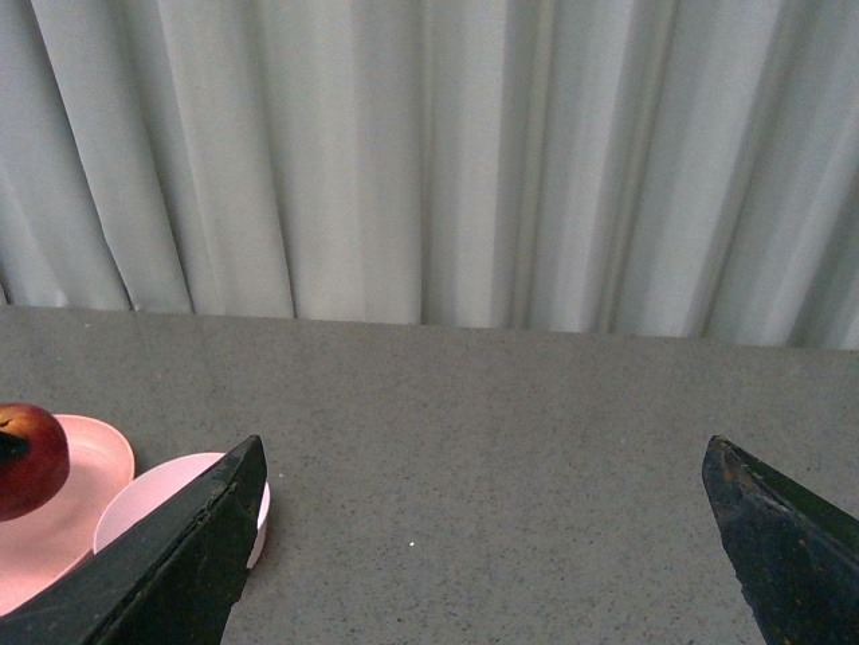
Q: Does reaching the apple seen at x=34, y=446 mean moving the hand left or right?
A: left
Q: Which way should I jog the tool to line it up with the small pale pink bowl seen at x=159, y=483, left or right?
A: left
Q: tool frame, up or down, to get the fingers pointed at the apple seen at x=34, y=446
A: down
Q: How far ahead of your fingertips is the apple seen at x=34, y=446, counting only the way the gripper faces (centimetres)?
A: 21.1
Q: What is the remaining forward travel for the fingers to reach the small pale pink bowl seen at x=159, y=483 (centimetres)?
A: 22.9
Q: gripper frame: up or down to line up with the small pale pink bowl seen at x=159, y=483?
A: down
